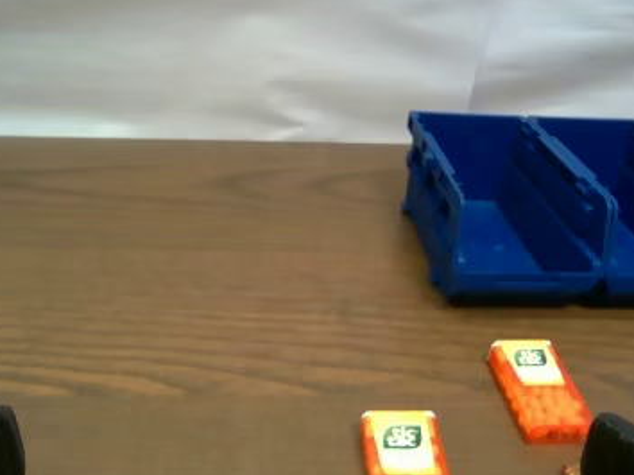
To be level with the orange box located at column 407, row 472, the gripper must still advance 13.0 cm.
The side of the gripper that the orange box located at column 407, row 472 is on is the right.
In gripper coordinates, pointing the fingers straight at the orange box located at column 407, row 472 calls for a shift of 4.8 cm right and 15.3 cm down.
